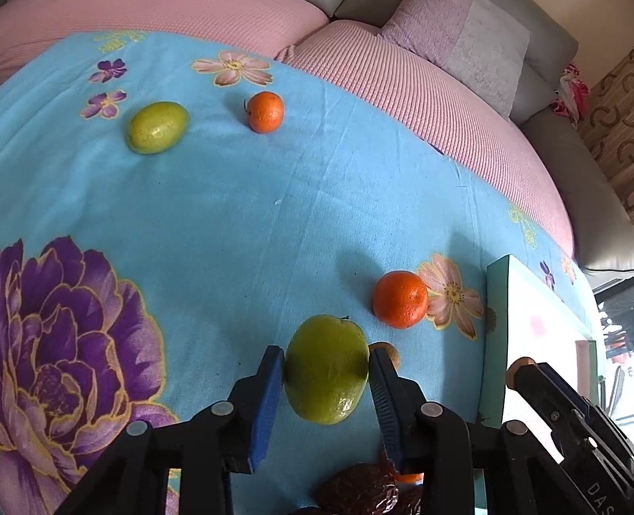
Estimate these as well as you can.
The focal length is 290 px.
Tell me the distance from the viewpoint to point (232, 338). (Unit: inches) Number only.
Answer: 5.9
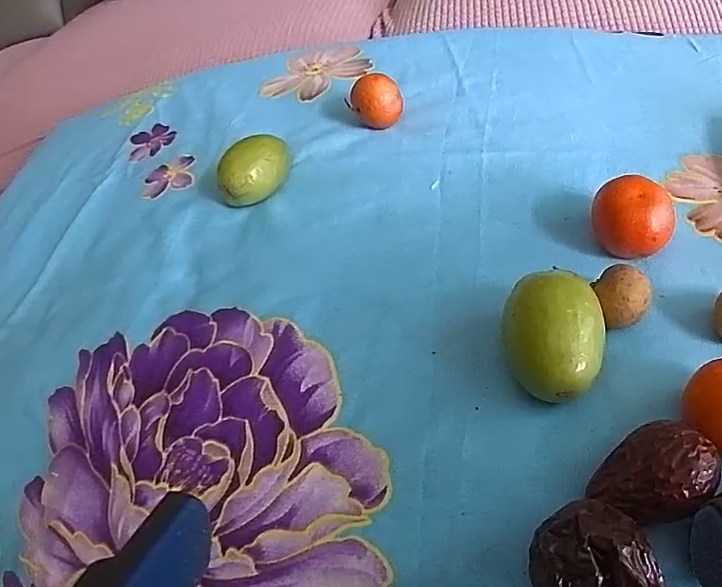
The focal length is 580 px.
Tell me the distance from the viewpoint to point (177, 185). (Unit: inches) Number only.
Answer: 14.5
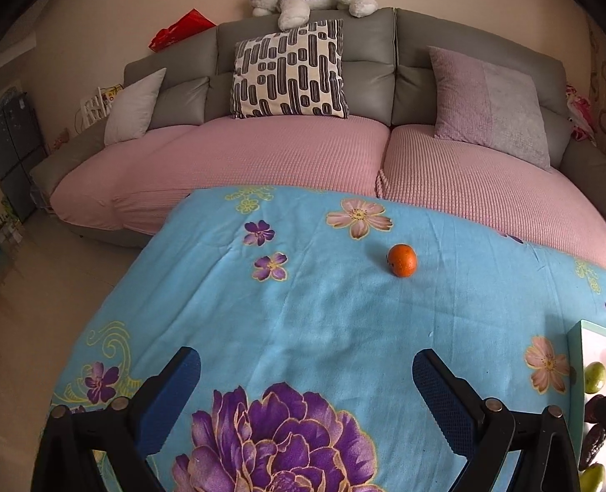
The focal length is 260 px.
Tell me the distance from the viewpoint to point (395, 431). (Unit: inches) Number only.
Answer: 6.0
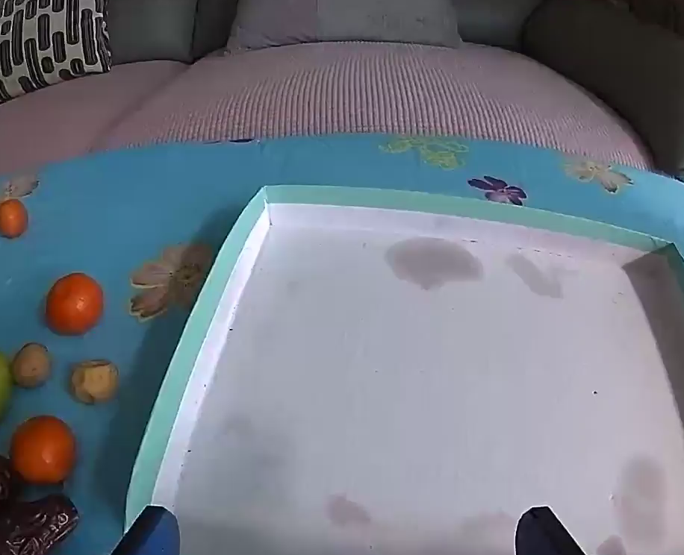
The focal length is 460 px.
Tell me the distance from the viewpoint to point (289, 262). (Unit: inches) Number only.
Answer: 11.2
